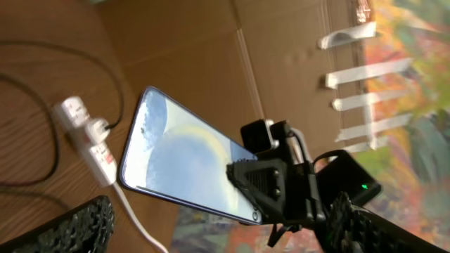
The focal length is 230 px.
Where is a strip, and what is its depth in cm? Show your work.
Location: (369, 71)
Edge pixels: (326, 82), (412, 61)
Size in pixels = √((412 − 326)² + (82 − 61)²) = 89 px
True size ≈ 33.6 cm
Depth = focal length × true size ÷ size in pixels = 230 × 33.6 ÷ 89 = 86.8 cm
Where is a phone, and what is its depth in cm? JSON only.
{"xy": [178, 154], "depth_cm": 16.5}
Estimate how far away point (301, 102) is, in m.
0.89
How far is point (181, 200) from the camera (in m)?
0.16
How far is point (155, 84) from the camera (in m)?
0.85
